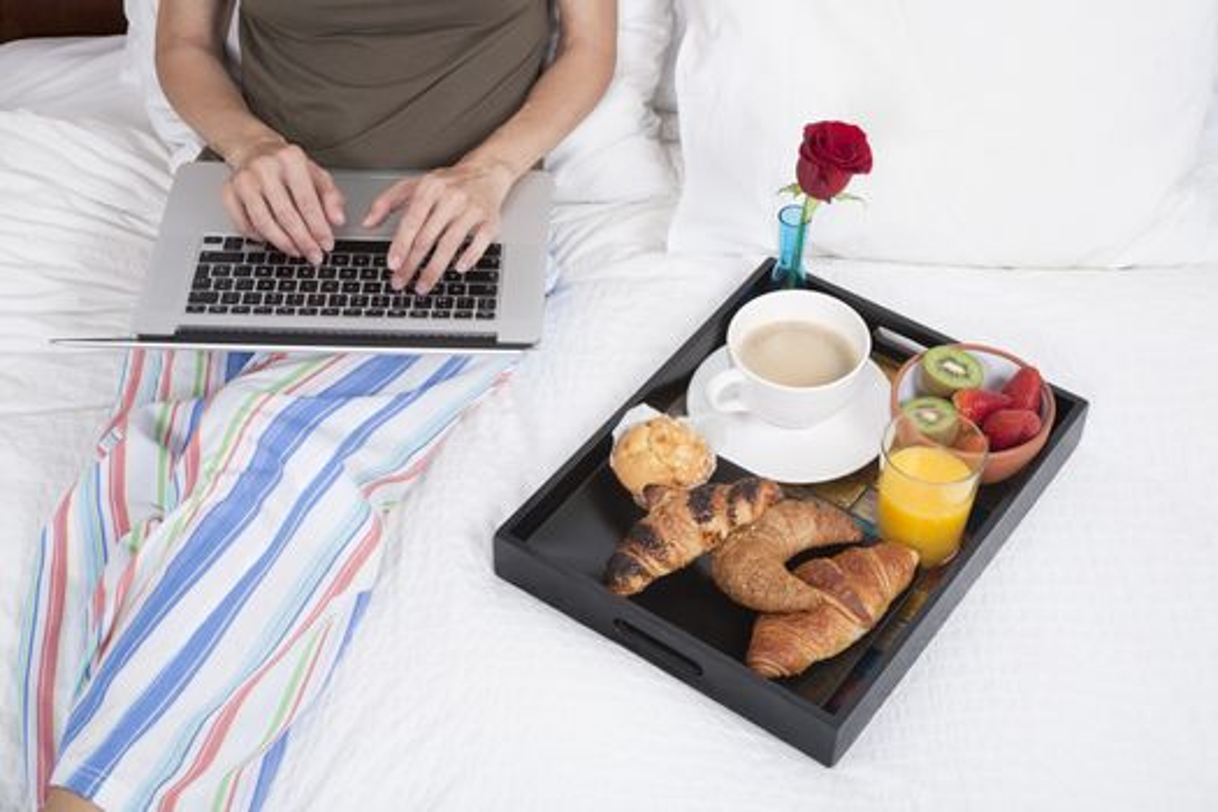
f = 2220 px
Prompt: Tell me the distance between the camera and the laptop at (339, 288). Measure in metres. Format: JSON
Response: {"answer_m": 1.85}

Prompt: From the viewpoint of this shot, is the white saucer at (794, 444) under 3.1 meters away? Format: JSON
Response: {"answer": true}

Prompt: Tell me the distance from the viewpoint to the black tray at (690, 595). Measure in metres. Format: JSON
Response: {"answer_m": 1.70}

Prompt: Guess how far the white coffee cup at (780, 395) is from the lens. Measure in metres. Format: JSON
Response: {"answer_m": 1.75}

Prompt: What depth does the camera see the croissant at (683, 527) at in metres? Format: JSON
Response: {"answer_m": 1.69}

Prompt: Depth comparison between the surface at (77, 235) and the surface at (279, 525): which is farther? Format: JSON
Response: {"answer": "surface at (77, 235)"}

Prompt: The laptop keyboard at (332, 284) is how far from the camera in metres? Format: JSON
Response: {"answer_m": 1.86}

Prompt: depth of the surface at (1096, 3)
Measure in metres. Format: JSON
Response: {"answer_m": 1.83}

